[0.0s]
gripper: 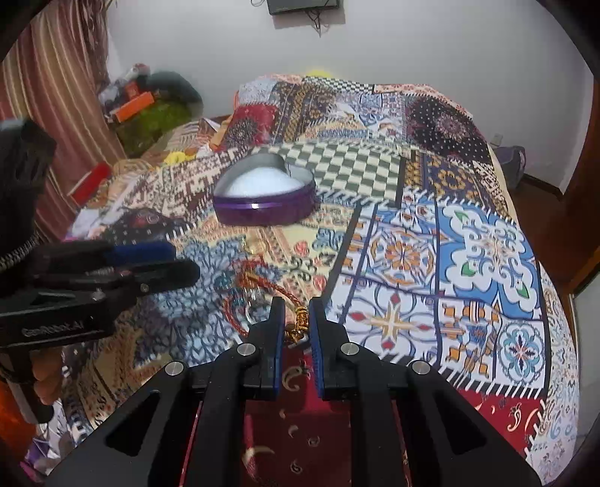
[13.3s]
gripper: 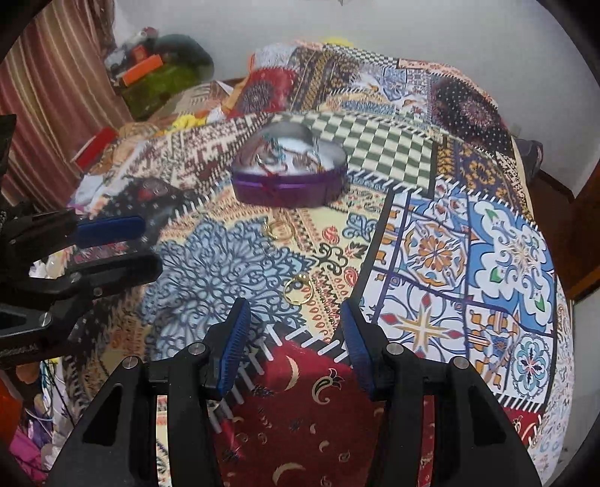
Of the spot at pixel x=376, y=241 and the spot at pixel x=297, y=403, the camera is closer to the spot at pixel x=297, y=403.
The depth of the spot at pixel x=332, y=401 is 9.6 cm.
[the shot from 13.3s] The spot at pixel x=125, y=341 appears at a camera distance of 12.6 cm.
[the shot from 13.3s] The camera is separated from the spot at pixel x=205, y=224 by 18.7 cm.
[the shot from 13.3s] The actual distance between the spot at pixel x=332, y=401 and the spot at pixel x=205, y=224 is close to 16.2 cm.
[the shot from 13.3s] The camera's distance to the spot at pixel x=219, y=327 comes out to 9.1 cm.
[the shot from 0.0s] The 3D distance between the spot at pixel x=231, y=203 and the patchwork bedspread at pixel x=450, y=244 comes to 20.5 cm.
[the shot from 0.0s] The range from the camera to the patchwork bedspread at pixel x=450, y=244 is 17.8 cm.
